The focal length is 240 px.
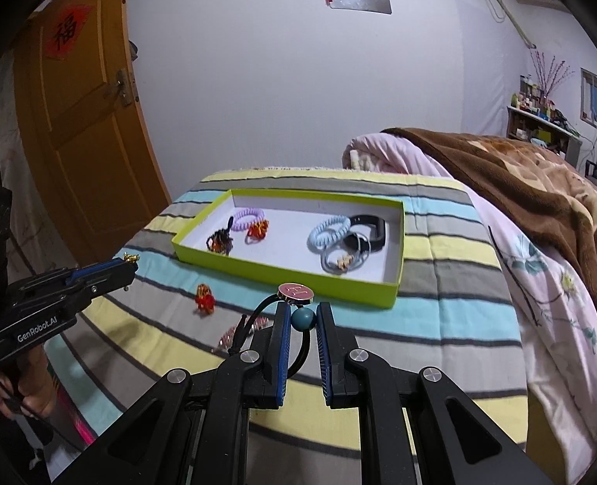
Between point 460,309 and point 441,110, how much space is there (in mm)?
1707

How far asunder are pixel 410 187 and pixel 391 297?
26.9 cm

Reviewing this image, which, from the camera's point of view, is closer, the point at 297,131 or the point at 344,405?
the point at 344,405

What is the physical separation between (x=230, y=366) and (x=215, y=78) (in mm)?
1405

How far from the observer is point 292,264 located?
27.2 centimetres

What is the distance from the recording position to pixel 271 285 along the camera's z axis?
0.252 meters

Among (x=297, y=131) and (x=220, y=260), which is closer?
(x=220, y=260)

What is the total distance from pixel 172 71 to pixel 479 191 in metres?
1.491

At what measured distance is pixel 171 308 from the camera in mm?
240

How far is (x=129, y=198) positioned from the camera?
99.4 centimetres

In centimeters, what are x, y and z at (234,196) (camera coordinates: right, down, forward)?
(-11.0, -7.9, 39.6)

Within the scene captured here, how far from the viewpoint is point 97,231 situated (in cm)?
109.0

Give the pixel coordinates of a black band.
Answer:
[371, 227]

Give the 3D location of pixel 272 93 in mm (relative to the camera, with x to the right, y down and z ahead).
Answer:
(-145, -820, 1132)

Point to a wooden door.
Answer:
(81, 125)

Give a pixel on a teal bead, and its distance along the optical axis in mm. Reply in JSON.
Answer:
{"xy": [303, 319], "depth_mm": 107}

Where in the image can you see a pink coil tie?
(227, 340)

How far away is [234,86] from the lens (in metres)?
1.071

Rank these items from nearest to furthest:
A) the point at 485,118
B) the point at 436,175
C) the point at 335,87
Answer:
the point at 436,175
the point at 335,87
the point at 485,118

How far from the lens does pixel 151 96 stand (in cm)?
99.4

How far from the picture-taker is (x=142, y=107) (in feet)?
3.354

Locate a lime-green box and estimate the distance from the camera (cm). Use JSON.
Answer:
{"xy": [287, 274], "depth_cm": 22.8}
